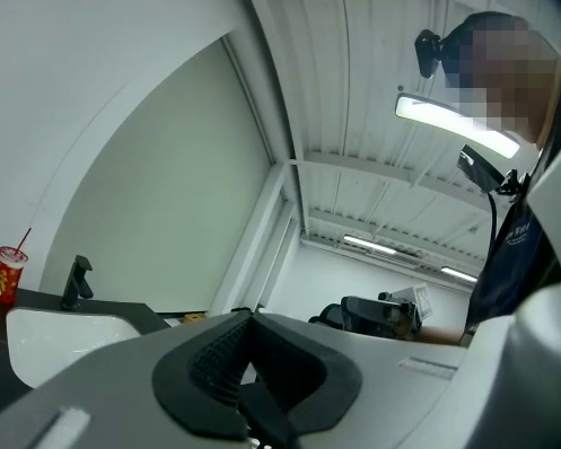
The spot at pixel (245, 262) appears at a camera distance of 179.2 centimeters.
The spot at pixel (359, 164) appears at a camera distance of 202.9 centimeters.
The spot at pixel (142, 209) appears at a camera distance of 71.0 centimeters.
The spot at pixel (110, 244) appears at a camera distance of 56.2 centimeters.
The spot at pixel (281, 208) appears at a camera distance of 301.7 centimeters.
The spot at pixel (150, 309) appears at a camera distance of 59.7 centimeters.
